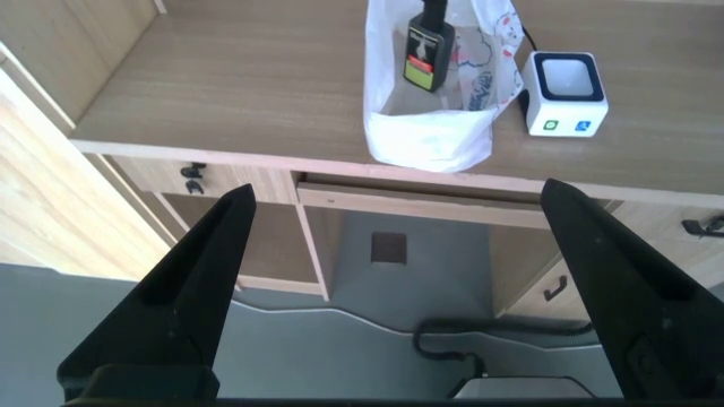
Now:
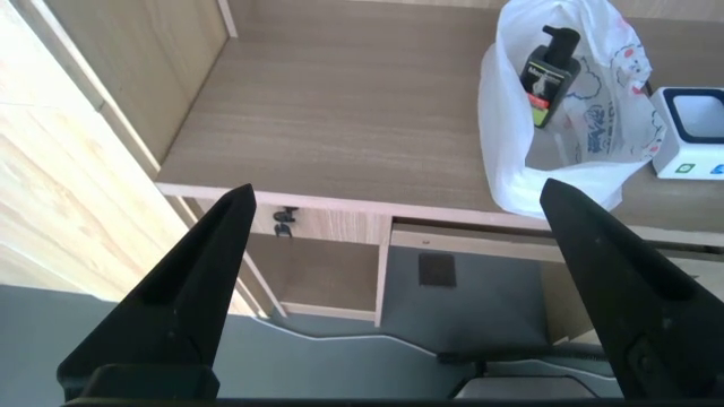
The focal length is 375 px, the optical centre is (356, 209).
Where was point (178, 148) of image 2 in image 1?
[95, 110]
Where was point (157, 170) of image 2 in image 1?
[72, 128]
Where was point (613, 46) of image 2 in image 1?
[495, 15]
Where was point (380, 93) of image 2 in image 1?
[290, 62]
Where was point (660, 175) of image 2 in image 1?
[531, 133]
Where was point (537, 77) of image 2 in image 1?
[418, 42]
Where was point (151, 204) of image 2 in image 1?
[74, 163]
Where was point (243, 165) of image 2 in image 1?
[154, 125]
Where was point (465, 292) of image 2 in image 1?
[415, 268]
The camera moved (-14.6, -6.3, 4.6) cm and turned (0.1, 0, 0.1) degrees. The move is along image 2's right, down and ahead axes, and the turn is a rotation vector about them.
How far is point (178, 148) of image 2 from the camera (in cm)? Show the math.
Match in image 1: (95, 110)
Lens distortion: small
With the camera's turn undone = (95, 110) rotated by (-0.1, 0, -0.1) degrees = (95, 111)
Shift in x = 95 - 178 = -83 px
Pixels from centre = 95 - 356 = -261 px
Depth = (focal length * move right - pixels from centre * move ahead) / shift = (375 * (-14.6) - (-261) * 4.6) / (-83) = (-5475 - (-1200.6)) / (-83) = -4274.4 / (-83) = 51.5 cm
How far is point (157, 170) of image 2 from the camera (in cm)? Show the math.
Match in image 1: (72, 128)
Lens distortion: small
With the camera's turn undone = (72, 128) rotated by (-0.1, 0, -0.1) degrees = (72, 129)
Shift in x = 72 - 157 = -85 px
Pixels from centre = 72 - 356 = -284 px
Depth = (focal length * move right - pixels from centre * move ahead) / shift = (375 * (-14.6) - (-284) * 4.6) / (-85) = (-5475 - (-1306.4)) / (-85) = -4168.6 / (-85) = 49.0 cm
